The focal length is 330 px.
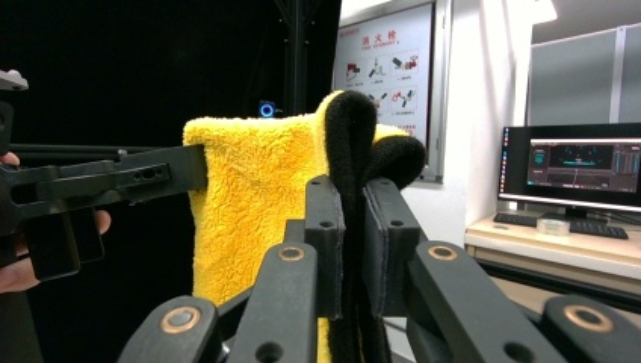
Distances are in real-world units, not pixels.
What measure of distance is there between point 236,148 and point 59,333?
141.0 centimetres

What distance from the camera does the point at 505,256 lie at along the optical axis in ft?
4.045

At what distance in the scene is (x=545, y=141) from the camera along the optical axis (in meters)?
1.492

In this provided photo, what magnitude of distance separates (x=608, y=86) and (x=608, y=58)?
127 millimetres

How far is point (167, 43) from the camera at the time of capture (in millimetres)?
1140

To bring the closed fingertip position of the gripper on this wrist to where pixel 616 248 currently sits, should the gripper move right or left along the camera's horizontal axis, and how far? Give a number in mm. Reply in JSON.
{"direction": "right", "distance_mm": 978}

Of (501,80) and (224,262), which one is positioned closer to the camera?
(224,262)

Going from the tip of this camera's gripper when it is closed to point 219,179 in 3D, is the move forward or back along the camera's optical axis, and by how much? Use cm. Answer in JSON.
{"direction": "forward", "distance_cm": 6.2}

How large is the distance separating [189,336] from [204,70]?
1.363 metres

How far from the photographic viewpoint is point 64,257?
0.150 meters

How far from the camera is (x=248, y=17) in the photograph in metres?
1.360

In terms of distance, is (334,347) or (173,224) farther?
(173,224)

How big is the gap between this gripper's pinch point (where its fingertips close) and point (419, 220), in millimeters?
1426

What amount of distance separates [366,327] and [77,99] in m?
1.187

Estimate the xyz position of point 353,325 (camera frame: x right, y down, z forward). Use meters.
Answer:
(0.009, 0.039, 0.089)

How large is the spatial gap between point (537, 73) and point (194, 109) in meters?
1.694

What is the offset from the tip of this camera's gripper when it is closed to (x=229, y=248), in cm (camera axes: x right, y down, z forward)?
(-5.7, 2.9, 6.2)

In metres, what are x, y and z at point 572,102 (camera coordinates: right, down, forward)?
(1.242, -0.389, 1.604)

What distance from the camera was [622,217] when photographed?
1.378m

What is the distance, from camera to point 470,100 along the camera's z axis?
4.235ft

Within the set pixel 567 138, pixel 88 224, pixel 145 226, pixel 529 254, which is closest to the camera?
pixel 88 224

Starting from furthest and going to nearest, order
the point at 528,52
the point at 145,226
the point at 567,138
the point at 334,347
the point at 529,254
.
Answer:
the point at 528,52 > the point at 567,138 > the point at 145,226 > the point at 529,254 > the point at 334,347

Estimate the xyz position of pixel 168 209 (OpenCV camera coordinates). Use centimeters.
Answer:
(-63.0, 11.8, 136.4)

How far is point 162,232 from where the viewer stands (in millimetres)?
1346

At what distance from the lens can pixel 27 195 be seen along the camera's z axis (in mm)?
137

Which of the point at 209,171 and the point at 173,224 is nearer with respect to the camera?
the point at 209,171

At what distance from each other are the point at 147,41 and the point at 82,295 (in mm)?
922
